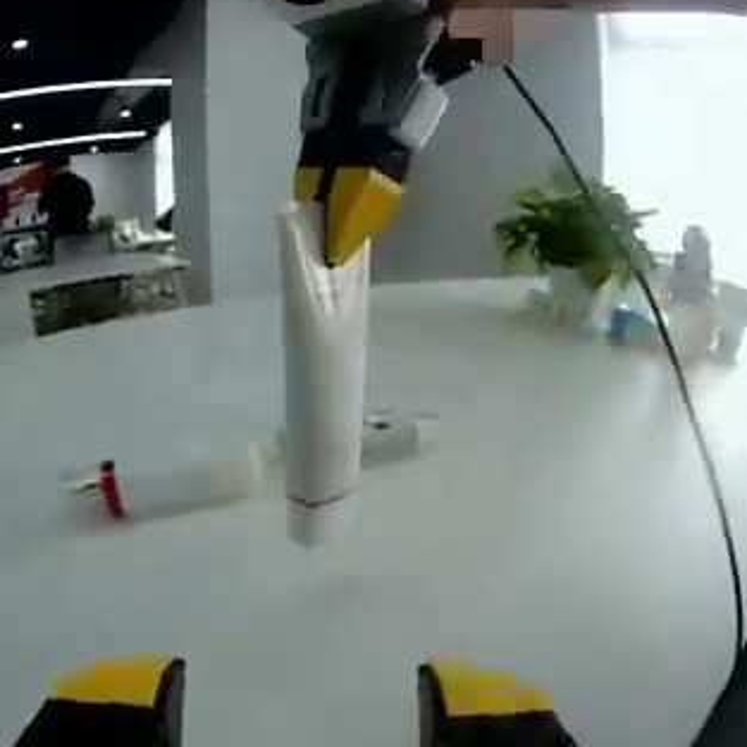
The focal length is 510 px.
Q1. What's the z-distance of the potted plant near x=581, y=239 from the camera?
A: 0.224 m
B: 0.884 m
C: 1.758 m
D: 0.445 m
A1. B

Q2. From this photo, how wide is the long white squeeze tube?
A: 0.090 m
B: 0.041 m
C: 0.019 m
D: 0.009 m
A2. B

